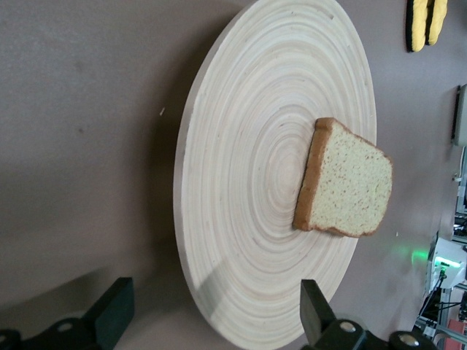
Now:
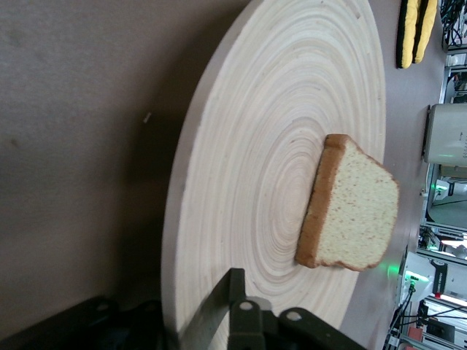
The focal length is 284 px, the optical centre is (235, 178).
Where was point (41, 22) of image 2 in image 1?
[93, 55]
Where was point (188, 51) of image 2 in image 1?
[189, 61]
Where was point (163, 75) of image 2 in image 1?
[171, 80]
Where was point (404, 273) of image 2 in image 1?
[434, 259]
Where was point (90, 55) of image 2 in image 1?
[121, 72]
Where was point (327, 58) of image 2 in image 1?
[308, 54]
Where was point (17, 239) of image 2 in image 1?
[85, 188]
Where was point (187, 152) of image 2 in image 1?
[184, 130]
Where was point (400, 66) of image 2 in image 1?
[411, 50]
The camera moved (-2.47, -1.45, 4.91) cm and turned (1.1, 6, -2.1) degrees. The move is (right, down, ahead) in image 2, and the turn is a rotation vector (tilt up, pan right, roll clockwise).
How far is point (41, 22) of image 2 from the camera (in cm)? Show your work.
Match in image 1: (93, 55)
Lens distortion: small
Without the rotation = (93, 55) rotated by (-1.1, -6, 2.1) degrees = (60, 48)
Shift in y = 48 - 22 = 26 px
Pixels from centre = 48 - 178 = -130 px
Depth = (focal length * move down - pixels from centre * move ahead) / shift = (284 * (-1.45) - (-130) * 4.91) / 26 = (-411.8 - (-638.3)) / 26 = 226.5 / 26 = 8.7 cm
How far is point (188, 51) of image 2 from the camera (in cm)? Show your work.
Match in image 1: (189, 61)
Lens distortion: small
Without the rotation = (189, 61) rotated by (-1.1, -6, 2.1) degrees = (163, 63)
Shift in x = 163 - 188 = -25 px
Pixels from centre = 163 - 235 = -72 px
Depth = (focal length * move right - pixels from centre * move ahead) / shift = (284 * (-2.47) - (-72) * 4.91) / (-25) = (-701.48 - (-353.52)) / (-25) = -347.96 / (-25) = 13.9 cm
